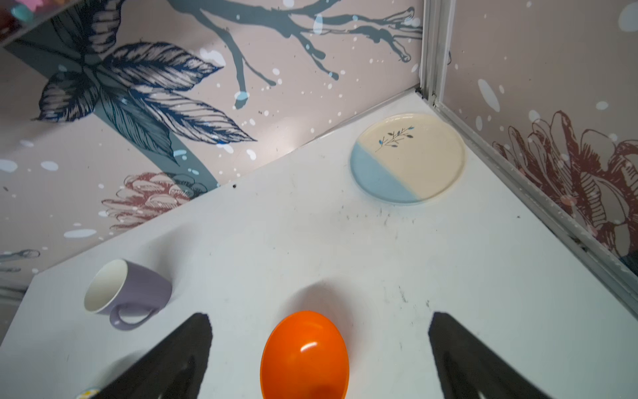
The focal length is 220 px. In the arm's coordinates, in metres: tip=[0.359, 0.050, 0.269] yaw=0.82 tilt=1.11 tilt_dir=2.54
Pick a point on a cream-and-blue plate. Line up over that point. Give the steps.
Cream-and-blue plate: at (407, 157)
Going straight down, the gripper lands at: (377, 356)
Offset right in the picture ~ 0.102 m
Offset up in the picture ~ 0.300 m
Picture right, in the arm's axes = (cos(yaw), sin(yaw)) = (cos(0.82), sin(0.82)) = (0.682, 0.731)
Picture up, in the arm's axes = (-sin(yaw), cos(yaw)) = (-0.731, 0.682)
Move = offset right * picture right + offset up * picture up = 0.102 * (0.682, 0.731) + 0.300 * (-0.731, 0.682) = (-0.150, 0.279) m
Target = tip + move = (0.359, 0.050) + (-0.150, 0.279) = (0.209, 0.329) m
Distance to move = sqrt((-0.150)**2 + 0.279**2) = 0.317 m
Already lined up (within 0.02 m)? 0.317 >= 0.02, so no
